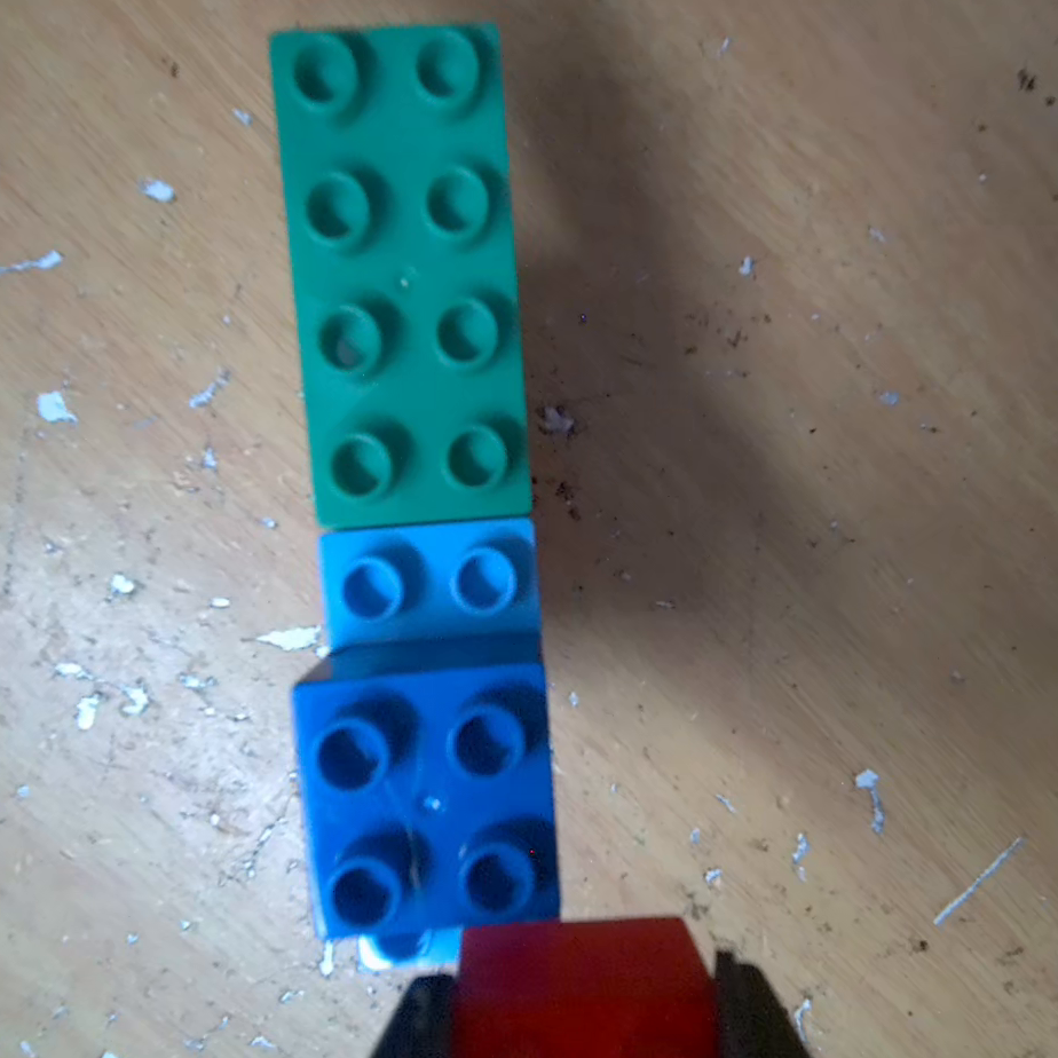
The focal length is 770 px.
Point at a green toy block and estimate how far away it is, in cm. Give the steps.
Position in the image: (389, 99)
Endpoints: (294, 282), (514, 266)
Span in the image = sqrt((514 - 294)**2 + (282 - 266)**2) = 221 px
Physical span ~ 3.1 cm
Depth = focal length * physical span / span in the image = 770 * 3.1 / 221 = 10.8 cm
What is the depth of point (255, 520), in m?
0.184
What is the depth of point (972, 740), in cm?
19.9
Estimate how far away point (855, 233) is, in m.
0.184
